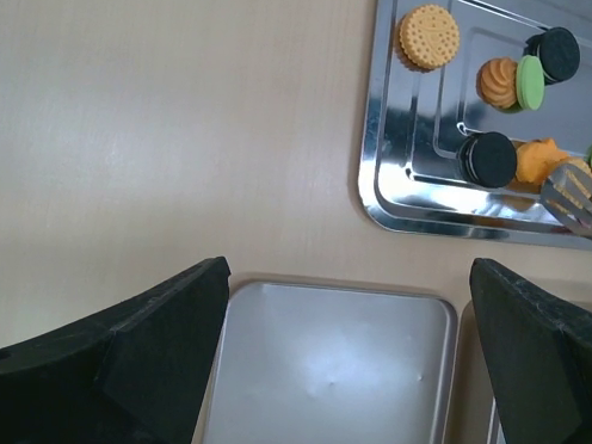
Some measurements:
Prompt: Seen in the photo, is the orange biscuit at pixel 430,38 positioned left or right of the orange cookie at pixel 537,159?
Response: left

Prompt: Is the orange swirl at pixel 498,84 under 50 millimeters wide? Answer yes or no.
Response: yes

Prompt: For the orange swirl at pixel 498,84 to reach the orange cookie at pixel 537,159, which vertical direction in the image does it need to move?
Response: down

